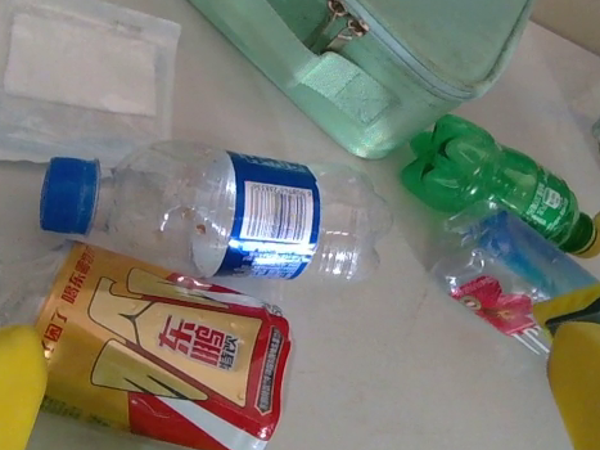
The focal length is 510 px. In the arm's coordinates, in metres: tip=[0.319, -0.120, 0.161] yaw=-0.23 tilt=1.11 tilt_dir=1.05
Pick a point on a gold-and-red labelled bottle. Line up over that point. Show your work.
Gold-and-red labelled bottle: at (132, 345)
Going straight down, the gripper lands at: (146, 412)
Error right in the picture ≈ -0.009 m
Error up in the picture ≈ 0.018 m
Picture right, in the arm's axes = (cos(yaw), sin(yaw)) = (cos(-0.23), sin(-0.23)) = (0.974, -0.228)
Picture up, in the arm's axes = (-sin(yaw), cos(yaw)) = (0.228, 0.974)
Move = error right × picture right + error up × picture up = -0.009 × (0.974, -0.228) + 0.018 × (0.228, 0.974) = (-0.005, 0.020) m
Target = tip + move = (0.319, -0.120) + (-0.005, 0.020) = (0.314, -0.100) m
Distance to move = √((-0.005)² + 0.020²) = 0.021 m
Already lined up (within 0.02 m)? 0.021 ≥ 0.02, so no
